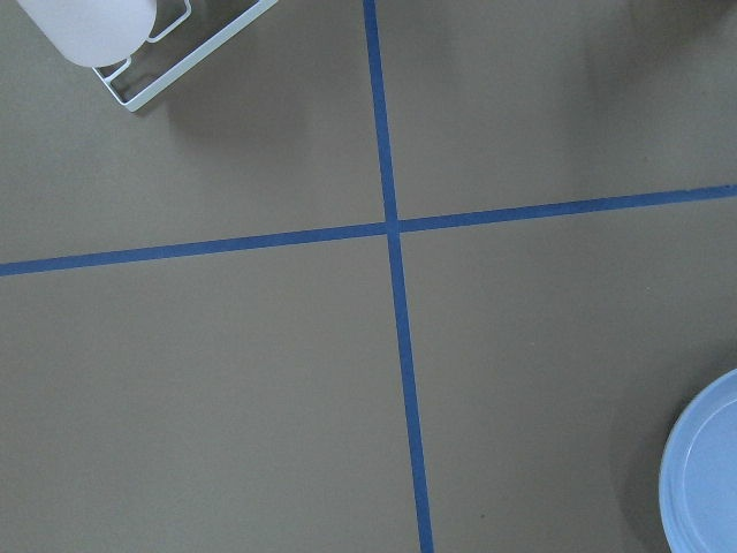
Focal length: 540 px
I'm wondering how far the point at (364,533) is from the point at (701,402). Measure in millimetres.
About 264 millimeters
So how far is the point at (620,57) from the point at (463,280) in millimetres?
About 218 millimeters
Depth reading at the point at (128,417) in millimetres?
About 417 millimeters
